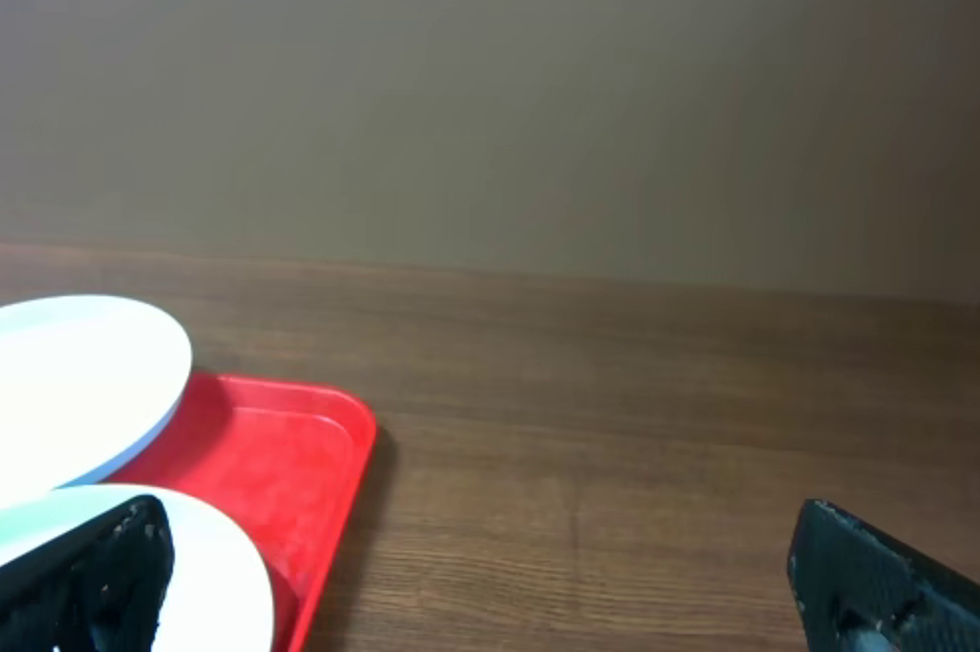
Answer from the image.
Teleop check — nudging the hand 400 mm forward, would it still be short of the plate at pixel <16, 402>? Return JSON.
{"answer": false}
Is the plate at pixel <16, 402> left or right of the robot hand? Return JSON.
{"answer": "left"}
